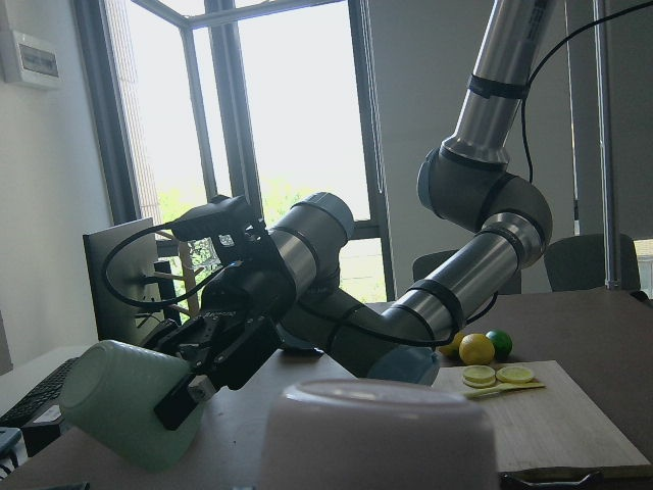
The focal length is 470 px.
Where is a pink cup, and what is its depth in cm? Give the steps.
Position in the image: (378, 435)
Opposite edges: (265, 434), (494, 434)
Apparent span = 494 - 265 = 229 px
Real span ≈ 4.5 cm
Distance = focal length * real span / apparent span = 470 * 4.5 / 229 = 9.2 cm
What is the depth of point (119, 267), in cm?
116.0
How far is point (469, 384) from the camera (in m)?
0.840
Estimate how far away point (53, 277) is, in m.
2.567
